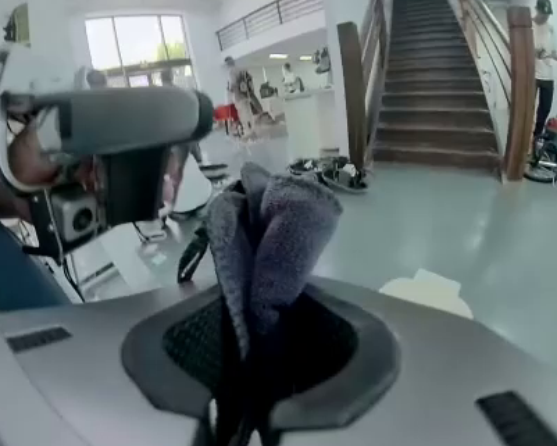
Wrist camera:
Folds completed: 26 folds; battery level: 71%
(1) Are the camera and the spot at pixel (236, 7) less than 2 m apart? Write 1 for yes and 0 for no.
Solution: 0
(2) Which has the lower depth value, the spot at (428, 295) or the spot at pixel (416, 18)?
Solution: spot at (428, 295)
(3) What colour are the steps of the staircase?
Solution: Dark brown
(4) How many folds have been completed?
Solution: 26 folds
(5) Quick one: depth of the spot at pixel (196, 63), in m? A rough figure will do. Number only.
Solution: 5.6
(6) How far from the camera would you say the spot at pixel (386, 35) is, in m? A rough figure will do. Number only.
Solution: 2.3
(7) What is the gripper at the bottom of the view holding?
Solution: A piece of cloth
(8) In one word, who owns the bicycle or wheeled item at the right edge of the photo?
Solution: Unknown
